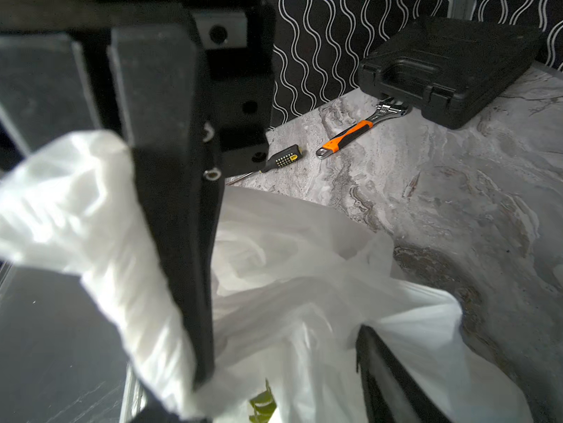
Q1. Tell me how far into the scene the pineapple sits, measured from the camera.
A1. no pineapple visible

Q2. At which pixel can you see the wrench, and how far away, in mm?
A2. (x=351, y=136), 447 millimeters

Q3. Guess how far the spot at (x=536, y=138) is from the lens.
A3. 325 millimeters

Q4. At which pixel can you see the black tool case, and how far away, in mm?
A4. (x=447, y=66), 378 millimeters

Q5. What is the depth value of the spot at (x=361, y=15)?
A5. 494 millimeters

